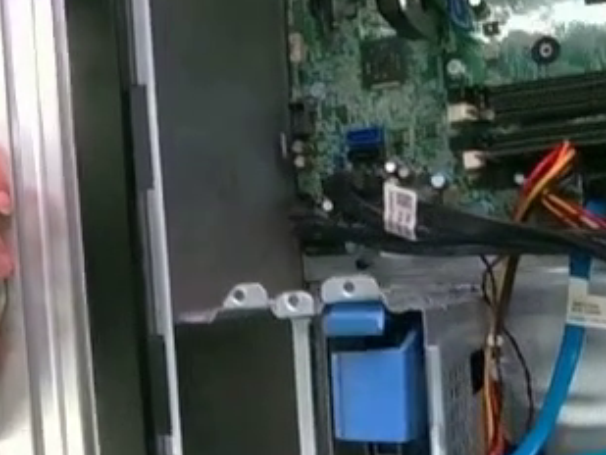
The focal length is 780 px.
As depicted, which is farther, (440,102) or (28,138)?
(28,138)

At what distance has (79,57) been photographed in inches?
9.63

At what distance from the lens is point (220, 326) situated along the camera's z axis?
0.308m

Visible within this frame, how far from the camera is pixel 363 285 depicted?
0.726 feet

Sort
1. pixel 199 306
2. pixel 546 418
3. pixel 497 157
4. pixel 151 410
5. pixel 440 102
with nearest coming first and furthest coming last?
pixel 151 410, pixel 199 306, pixel 546 418, pixel 497 157, pixel 440 102

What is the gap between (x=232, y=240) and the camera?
0.308 metres

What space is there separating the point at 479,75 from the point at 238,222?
0.127 meters

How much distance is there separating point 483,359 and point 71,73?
0.177m

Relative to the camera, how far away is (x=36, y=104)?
1.570ft

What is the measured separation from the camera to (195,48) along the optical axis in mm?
296

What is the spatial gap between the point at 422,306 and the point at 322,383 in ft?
0.124

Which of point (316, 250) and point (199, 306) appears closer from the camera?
point (199, 306)

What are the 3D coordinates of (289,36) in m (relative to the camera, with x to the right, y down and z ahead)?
(-0.007, -0.091, 0.388)

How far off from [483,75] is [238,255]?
0.136m

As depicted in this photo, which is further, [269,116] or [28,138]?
[28,138]

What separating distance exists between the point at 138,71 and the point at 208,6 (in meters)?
0.081

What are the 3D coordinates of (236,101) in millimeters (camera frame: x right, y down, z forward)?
(-28, -51, 329)

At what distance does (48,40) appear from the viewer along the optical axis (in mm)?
475

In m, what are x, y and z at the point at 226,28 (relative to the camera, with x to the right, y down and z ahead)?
(-0.031, -0.081, 0.329)

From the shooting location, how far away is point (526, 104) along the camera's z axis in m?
0.336

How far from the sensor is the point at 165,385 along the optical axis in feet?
0.775

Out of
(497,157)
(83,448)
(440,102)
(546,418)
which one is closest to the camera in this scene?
(546,418)

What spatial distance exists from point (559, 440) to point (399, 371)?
167 millimetres
